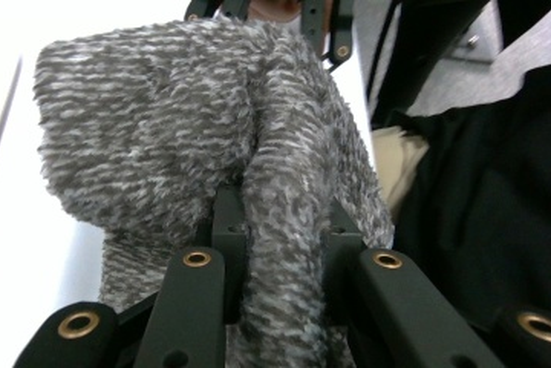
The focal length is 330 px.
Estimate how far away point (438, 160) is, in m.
0.342
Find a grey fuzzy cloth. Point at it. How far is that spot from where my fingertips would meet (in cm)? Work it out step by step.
Where the fingertips would meet: pixel (270, 206), depth ≈ 11.4 cm
Grey fuzzy cloth: pixel (189, 106), depth ≈ 9.4 cm
Forward = object depth - fingertip depth = 9.4 - 11.4 = -2.0 cm
Right of the fingertips ≈ -2.5 cm
Down from the fingertips ≈ -2.9 cm
Straight-line distance = √(forward² + right² + down²) = √((-2.0)² + (-2.5)² + (-2.9)²) = 4.3 cm
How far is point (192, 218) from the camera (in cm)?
10.6
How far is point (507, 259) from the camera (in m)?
0.266
